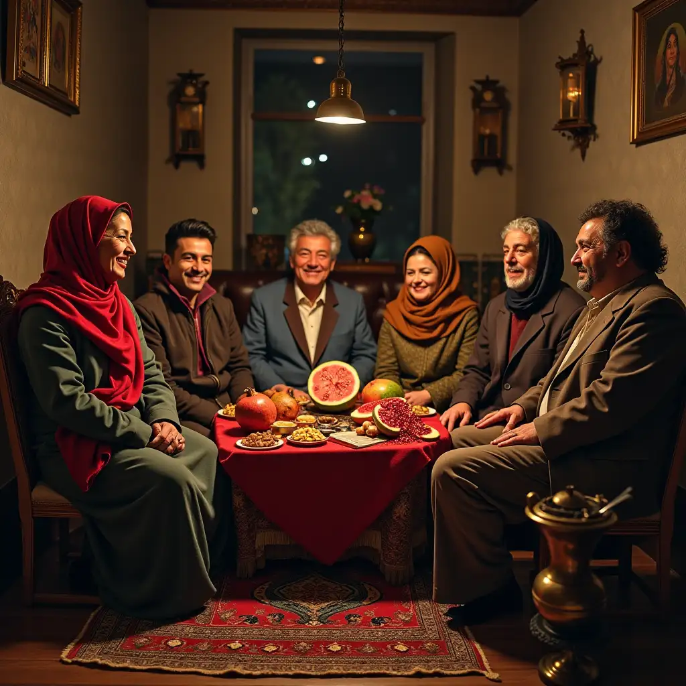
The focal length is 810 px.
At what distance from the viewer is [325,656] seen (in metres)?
3.12

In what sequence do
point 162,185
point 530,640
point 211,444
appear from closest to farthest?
1. point 530,640
2. point 211,444
3. point 162,185

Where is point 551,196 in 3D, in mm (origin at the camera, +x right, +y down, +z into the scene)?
(1530, -1073, 5949)

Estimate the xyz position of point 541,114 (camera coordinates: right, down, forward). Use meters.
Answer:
(1.51, -1.74, 6.16)

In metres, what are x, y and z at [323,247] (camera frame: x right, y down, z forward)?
(-0.12, -0.60, 5.09)

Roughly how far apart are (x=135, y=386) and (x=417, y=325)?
183 cm

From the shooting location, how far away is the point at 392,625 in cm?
337

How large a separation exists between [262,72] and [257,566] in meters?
4.74

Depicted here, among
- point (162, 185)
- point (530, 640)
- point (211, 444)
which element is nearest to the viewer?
point (530, 640)

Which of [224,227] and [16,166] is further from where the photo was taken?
[224,227]

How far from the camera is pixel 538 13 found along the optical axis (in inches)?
246

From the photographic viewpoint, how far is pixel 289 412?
3971mm

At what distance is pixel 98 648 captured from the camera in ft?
10.4

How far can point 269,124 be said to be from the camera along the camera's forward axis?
283 inches

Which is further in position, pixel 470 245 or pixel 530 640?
pixel 470 245

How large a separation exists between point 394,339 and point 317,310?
1.95ft

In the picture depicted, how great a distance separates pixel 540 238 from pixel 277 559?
2133 mm

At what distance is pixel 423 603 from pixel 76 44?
3548 millimetres

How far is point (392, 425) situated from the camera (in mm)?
3672

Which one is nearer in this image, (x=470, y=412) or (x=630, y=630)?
(x=630, y=630)

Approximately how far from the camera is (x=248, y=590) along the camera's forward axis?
3697mm

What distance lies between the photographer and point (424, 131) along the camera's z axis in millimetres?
7250

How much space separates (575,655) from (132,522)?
71.7 inches
